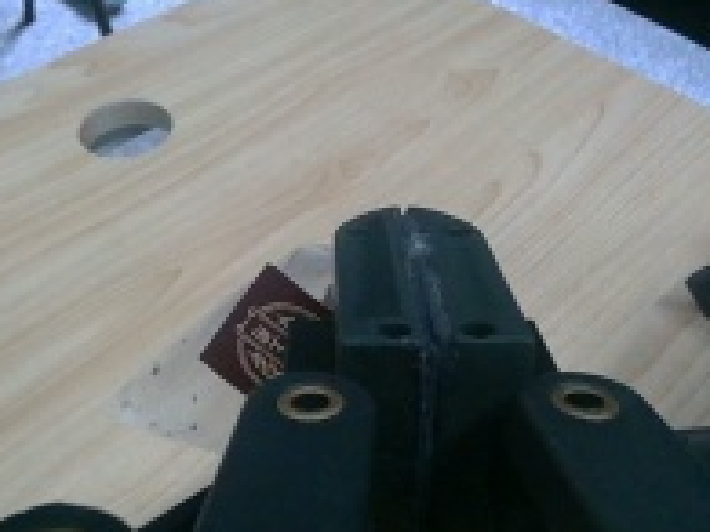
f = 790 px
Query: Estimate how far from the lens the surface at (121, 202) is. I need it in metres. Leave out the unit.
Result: 0.384
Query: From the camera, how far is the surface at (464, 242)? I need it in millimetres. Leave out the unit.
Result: 109
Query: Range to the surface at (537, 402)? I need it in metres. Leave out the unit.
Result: 0.075
